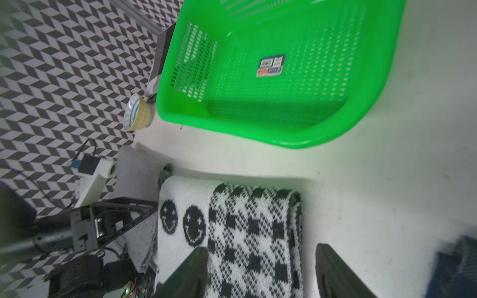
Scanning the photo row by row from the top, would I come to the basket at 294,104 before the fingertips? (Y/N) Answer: Y
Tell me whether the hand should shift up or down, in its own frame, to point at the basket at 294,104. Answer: up
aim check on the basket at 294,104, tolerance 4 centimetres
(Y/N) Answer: N
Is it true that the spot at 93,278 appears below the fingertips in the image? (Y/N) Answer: Y
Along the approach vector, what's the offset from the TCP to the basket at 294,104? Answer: 19.9 centimetres
